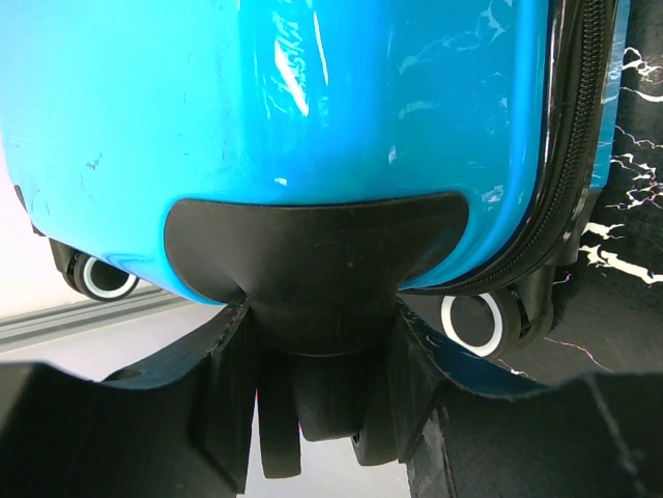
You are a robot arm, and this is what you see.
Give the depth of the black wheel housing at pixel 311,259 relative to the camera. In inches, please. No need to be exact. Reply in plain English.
The depth of the black wheel housing at pixel 311,259 is 4 in.
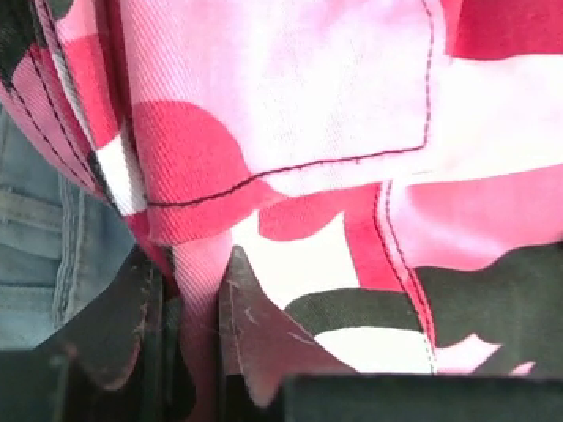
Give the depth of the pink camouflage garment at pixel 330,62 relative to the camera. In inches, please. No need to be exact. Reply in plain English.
The depth of the pink camouflage garment at pixel 330,62 is 6 in.
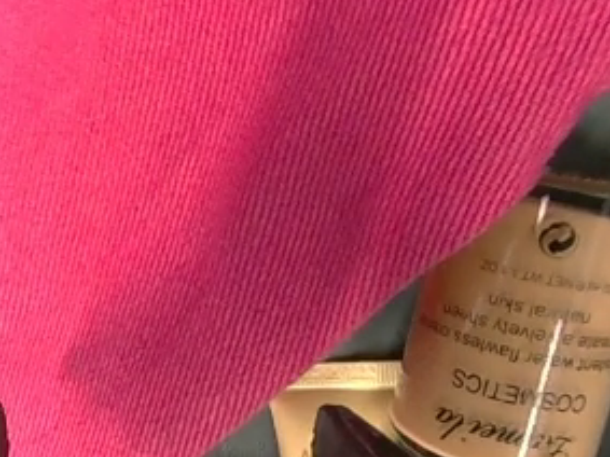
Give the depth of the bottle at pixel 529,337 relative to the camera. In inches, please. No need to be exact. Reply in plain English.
The depth of the bottle at pixel 529,337 is 6 in.
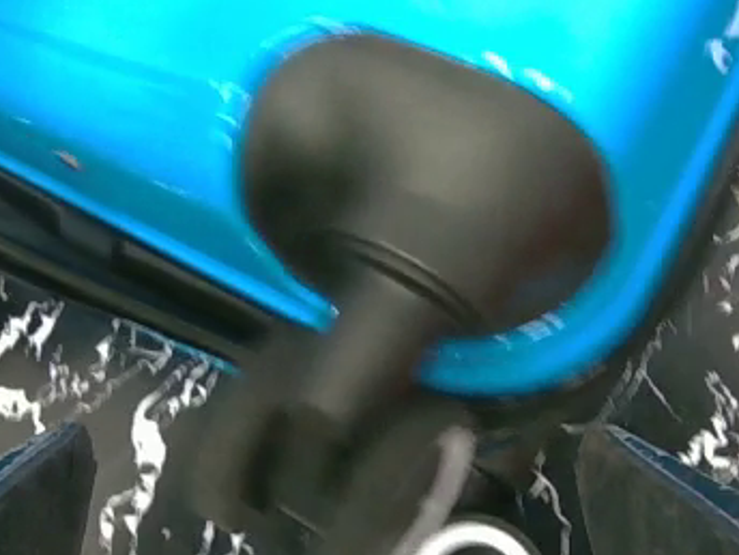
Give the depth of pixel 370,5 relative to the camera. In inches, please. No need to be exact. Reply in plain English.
The depth of pixel 370,5 is 8 in.
